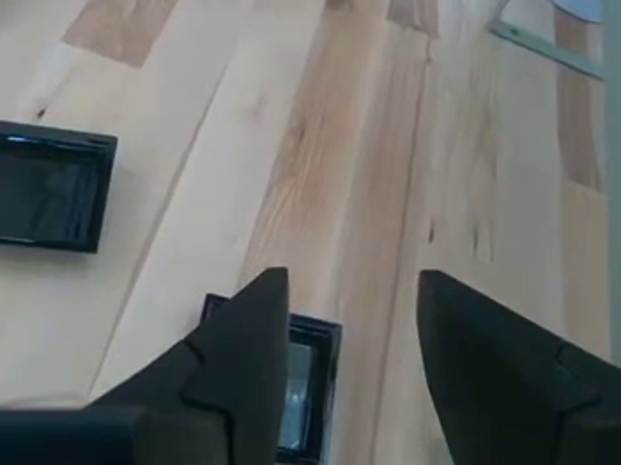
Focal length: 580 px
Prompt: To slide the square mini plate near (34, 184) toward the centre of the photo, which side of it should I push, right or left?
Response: left

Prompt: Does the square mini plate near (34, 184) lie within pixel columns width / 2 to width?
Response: no

